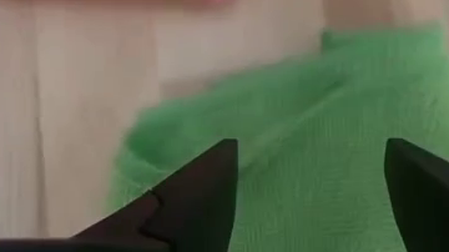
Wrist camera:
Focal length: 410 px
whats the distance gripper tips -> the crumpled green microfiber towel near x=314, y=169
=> My estimate: 34 millimetres.
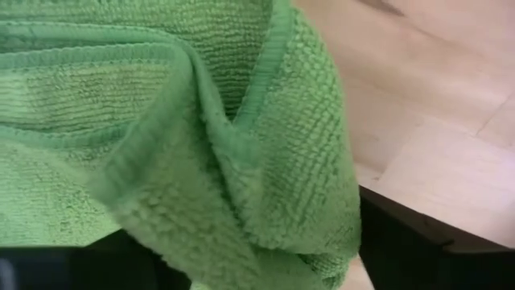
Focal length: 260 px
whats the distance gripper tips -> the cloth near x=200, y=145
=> My estimate: 46 millimetres.
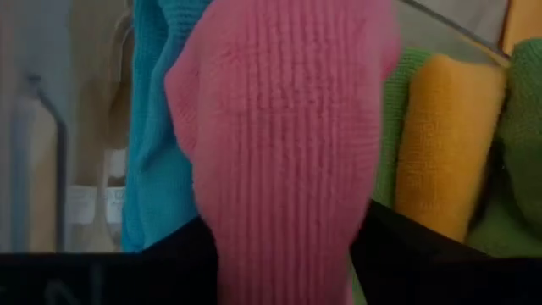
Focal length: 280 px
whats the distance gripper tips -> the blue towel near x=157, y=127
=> My estimate: 62 millimetres.
